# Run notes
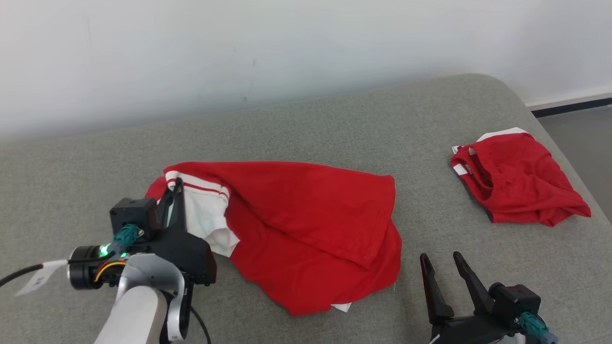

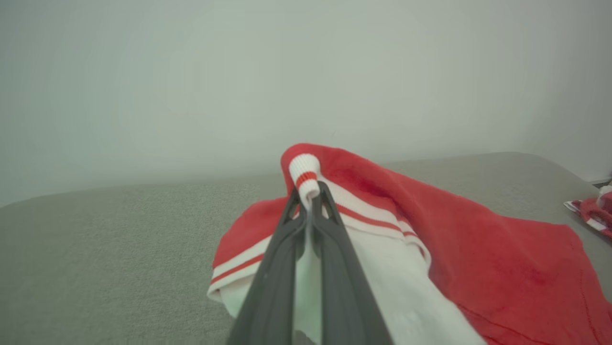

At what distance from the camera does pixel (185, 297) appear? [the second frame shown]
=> approximately 20.8 centimeters
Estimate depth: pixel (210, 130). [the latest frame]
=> approximately 45.3 centimeters
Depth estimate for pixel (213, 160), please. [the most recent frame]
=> approximately 49.2 centimeters
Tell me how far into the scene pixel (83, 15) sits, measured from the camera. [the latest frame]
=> approximately 31.0 centimeters
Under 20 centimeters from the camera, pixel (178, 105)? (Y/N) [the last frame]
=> N
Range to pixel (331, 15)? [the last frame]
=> approximately 37.7 centimeters
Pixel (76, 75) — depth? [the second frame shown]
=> approximately 35.1 centimeters
